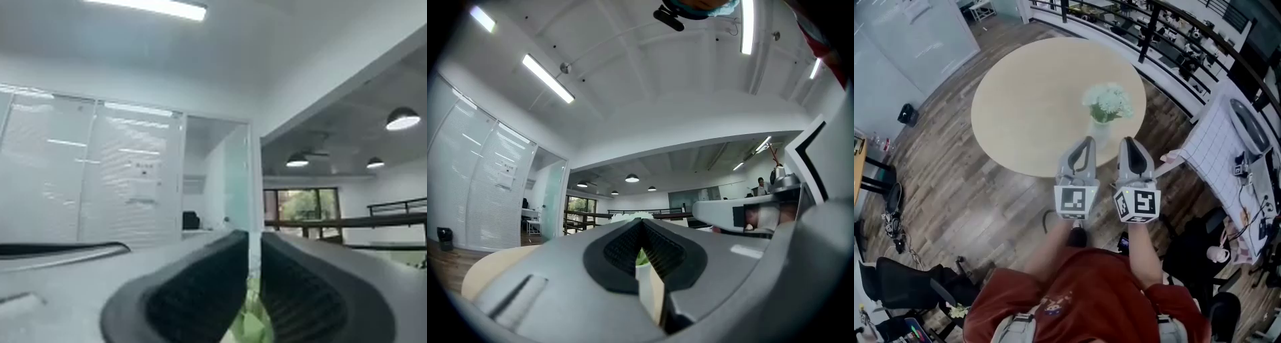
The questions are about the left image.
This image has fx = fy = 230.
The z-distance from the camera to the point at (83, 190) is 259.5 centimeters.
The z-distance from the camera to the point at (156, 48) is 317.5 centimeters.
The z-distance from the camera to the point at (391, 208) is 675.0 centimeters.
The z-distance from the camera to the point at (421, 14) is 92.4 centimeters.
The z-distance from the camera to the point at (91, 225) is 255.8 centimeters.
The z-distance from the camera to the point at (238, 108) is 334.4 centimeters.
